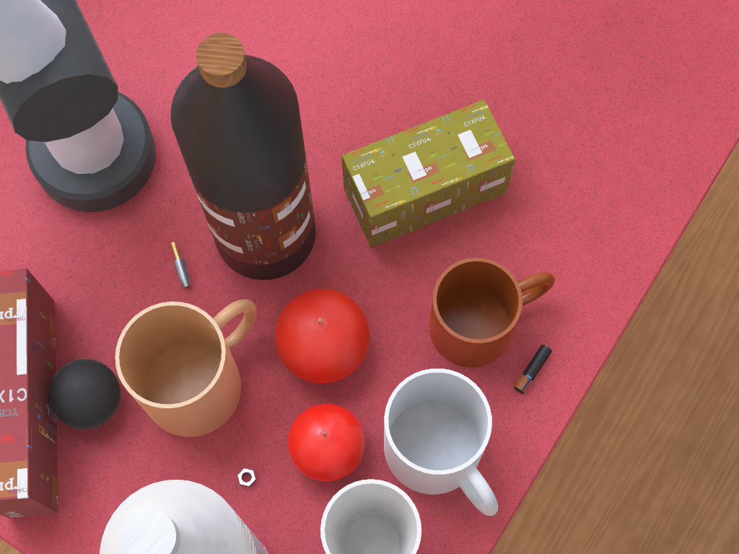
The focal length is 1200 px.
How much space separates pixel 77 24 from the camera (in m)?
0.884

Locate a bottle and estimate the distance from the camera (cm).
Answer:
(246, 158), 79.9 cm

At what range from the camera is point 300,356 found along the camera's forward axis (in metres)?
0.941

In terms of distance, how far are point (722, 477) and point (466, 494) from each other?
0.859 meters

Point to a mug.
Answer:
(480,309)

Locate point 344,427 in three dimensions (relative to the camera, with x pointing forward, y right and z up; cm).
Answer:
(93.0, -1.9, -11.7)

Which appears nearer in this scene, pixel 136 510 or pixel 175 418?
pixel 136 510

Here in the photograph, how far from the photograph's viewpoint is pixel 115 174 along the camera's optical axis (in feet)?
3.344

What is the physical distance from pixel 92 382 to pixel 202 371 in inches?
3.78

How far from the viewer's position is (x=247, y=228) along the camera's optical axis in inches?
35.74

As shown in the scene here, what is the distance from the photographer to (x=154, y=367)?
99.6cm

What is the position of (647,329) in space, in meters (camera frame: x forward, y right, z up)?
(1.751, 0.408, -0.077)

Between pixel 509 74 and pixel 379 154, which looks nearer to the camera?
pixel 379 154

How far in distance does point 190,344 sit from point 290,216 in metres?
0.161

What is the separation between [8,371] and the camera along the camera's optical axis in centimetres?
91.1

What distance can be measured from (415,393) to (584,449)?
2.648 feet

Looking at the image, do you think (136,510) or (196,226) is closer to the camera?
(136,510)

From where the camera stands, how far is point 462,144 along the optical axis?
985mm

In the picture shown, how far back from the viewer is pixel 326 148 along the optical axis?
1.064m
